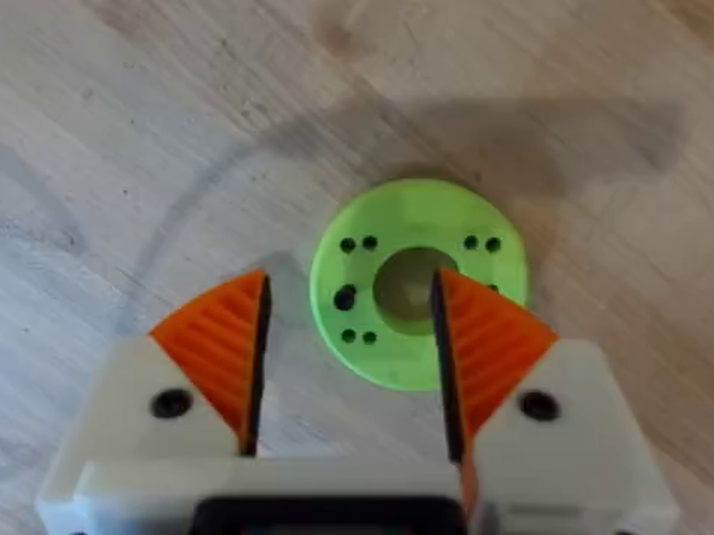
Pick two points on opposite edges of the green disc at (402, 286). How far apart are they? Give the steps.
True size ~ 8.6 cm
Edge pixels: (335, 351), (489, 203)
Size in pixels = sqrt((489 - 335)**2 + (351 - 203)**2) = 214 px
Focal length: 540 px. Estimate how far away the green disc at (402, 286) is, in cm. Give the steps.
Depth = focal length * true size / size in pixels = 540 * 8.6 / 214 = 21.7 cm
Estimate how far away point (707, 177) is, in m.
0.223
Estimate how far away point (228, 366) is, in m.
0.163
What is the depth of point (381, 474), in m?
0.112
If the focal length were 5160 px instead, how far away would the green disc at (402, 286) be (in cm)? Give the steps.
Depth = focal length * true size / size in pixels = 5160 * 8.6 / 214 = 207.4 cm
